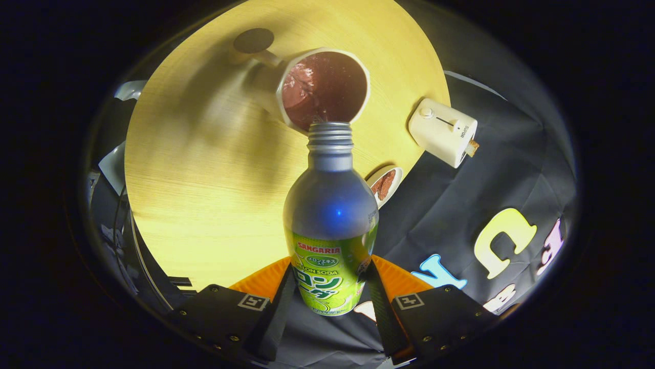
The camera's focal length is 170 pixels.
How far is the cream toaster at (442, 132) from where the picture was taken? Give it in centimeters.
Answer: 31.1
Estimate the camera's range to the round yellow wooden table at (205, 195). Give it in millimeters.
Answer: 216
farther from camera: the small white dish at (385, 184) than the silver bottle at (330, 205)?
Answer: Yes
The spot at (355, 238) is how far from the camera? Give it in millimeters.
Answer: 91
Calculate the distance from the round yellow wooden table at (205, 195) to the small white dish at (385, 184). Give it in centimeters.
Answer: 46.4
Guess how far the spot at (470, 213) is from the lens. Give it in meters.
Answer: 0.500
